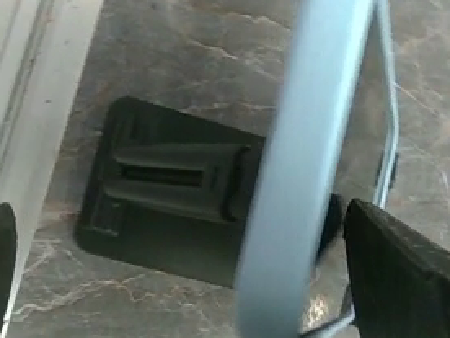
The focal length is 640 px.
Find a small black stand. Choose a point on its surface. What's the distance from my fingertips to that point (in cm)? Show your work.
Where the fingertips would meet: pixel (181, 219), depth ≈ 14.9 cm
Small black stand: pixel (173, 173), depth ≈ 23.3 cm
Ahead = object depth - fingertip depth = 23.3 - 14.9 = 8.4 cm
Right of the fingertips ≈ -0.4 cm
Down from the fingertips ≈ -0.6 cm
Total distance = √(ahead² + right² + down²) = √(8.4² + (-0.4)² + (-0.6)²) = 8.4 cm
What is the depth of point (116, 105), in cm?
28.5
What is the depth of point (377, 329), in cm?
12.6
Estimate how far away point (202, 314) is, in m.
0.287
